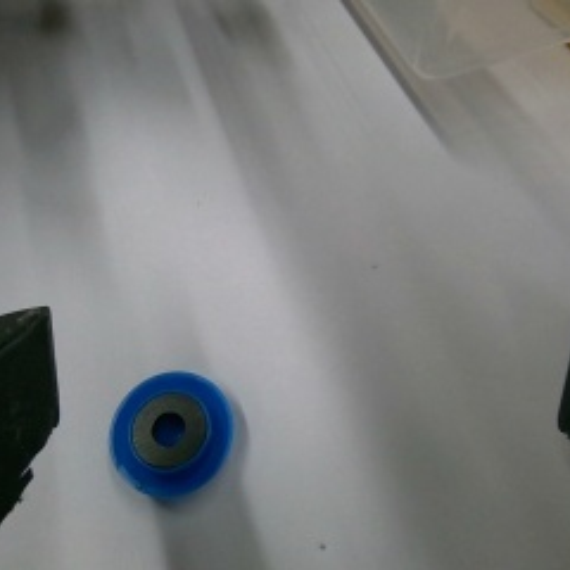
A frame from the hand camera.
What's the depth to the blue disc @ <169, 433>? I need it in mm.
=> Looking through the camera, the blue disc @ <169, 433> is about 120 mm away.
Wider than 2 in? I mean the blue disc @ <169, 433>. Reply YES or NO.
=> NO
